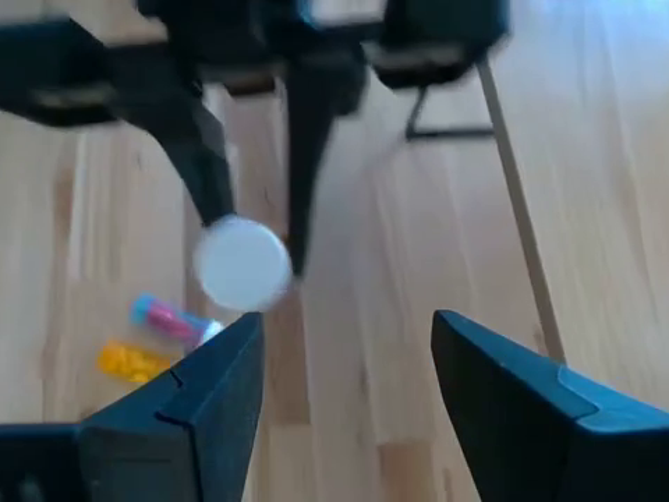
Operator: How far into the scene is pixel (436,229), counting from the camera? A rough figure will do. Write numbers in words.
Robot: Fifteen inches.
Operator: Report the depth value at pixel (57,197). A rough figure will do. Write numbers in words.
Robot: Fourteen inches.
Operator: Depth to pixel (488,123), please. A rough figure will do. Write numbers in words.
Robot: Sixteen inches.
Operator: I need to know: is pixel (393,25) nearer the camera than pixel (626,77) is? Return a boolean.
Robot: True
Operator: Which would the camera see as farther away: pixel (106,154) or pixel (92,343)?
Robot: Pixel (106,154).
